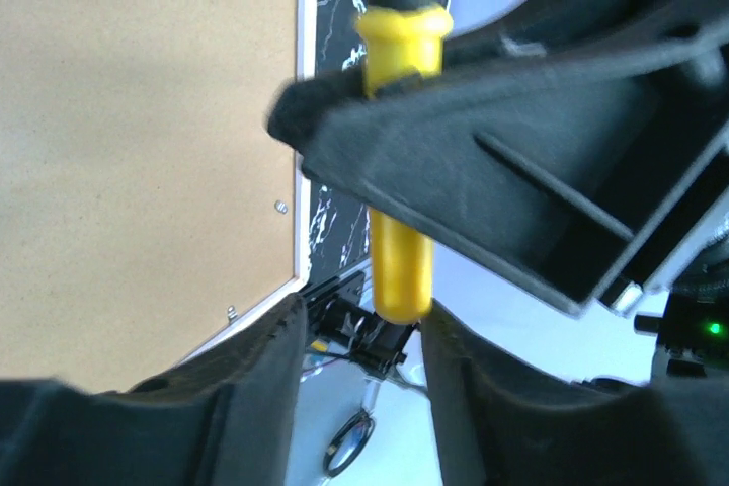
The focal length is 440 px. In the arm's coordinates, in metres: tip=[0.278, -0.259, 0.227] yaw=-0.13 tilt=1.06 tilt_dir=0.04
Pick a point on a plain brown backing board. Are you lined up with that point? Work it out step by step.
Plain brown backing board: pixel (120, 174)
Where the gripper would land if it went straight down: (29, 153)
Gap right in the picture ~ 0.040 m
Gap up in the picture ~ -0.035 m
Picture right, in the arm's axes = (cos(yaw), sin(yaw)) = (cos(-0.13), sin(-0.13)) = (0.992, -0.130)
Picture up, in the arm's axes = (-sin(yaw), cos(yaw)) = (0.130, 0.992)
Move = gap right * picture right + gap up * picture up = 0.040 * (0.992, -0.130) + (-0.035) * (0.130, 0.992) = (0.035, -0.040) m
Goal = tip + move = (0.278, -0.259) + (0.035, -0.040) = (0.313, -0.299) m
Distance to move = sqrt(0.035**2 + (-0.040)**2) = 0.053 m
Lined up (within 0.02 m)? 0.053 >= 0.02, so no
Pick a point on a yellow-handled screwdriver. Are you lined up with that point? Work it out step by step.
Yellow-handled screwdriver: pixel (403, 34)
Where the gripper would land if it went straight down: (29, 153)
Gap right in the picture ~ -0.004 m
Gap up in the picture ~ 0.087 m
Picture right, in the arm's axes = (cos(yaw), sin(yaw)) = (cos(-0.13), sin(-0.13)) = (0.992, -0.130)
Picture up, in the arm's axes = (-sin(yaw), cos(yaw)) = (0.130, 0.992)
Move = gap right * picture right + gap up * picture up = -0.004 * (0.992, -0.130) + 0.087 * (0.130, 0.992) = (0.007, 0.087) m
Goal = tip + move = (0.278, -0.259) + (0.007, 0.087) = (0.285, -0.172) m
Distance to move = sqrt(0.007**2 + 0.087**2) = 0.087 m
Lined up (within 0.02 m)? 0.087 >= 0.02, so no
